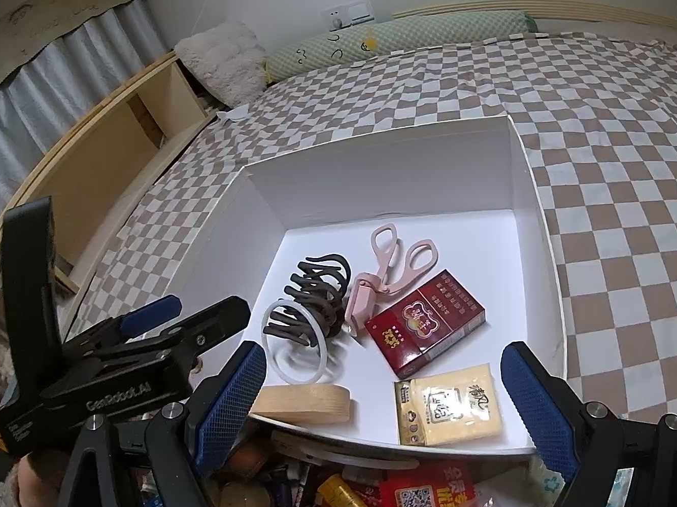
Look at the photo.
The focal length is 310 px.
Prompt: Tell which is farther away: the box at (x=426, y=323) or the red pack at (x=417, y=497). Format: JSON
Response: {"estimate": "box"}

Prompt: Please, the length of the box at (x=426, y=323), in cm? Format: JSON
Response: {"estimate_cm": 8.6}

